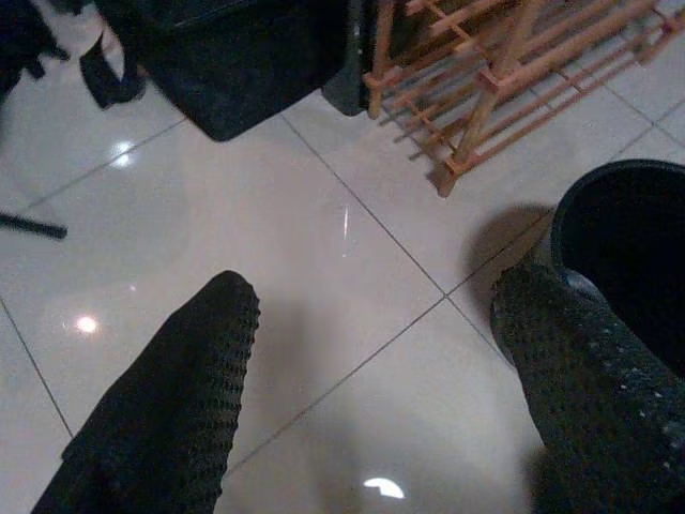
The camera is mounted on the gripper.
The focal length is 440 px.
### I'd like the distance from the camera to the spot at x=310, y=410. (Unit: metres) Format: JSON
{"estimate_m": 0.636}

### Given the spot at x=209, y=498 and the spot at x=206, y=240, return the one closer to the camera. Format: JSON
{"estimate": "spot at x=209, y=498"}

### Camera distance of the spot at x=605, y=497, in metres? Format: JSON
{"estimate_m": 0.064}

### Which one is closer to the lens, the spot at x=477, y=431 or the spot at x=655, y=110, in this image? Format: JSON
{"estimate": "spot at x=477, y=431"}

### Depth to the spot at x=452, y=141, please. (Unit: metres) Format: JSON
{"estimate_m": 0.806}

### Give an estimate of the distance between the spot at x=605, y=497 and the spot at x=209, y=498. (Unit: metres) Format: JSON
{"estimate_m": 0.062}

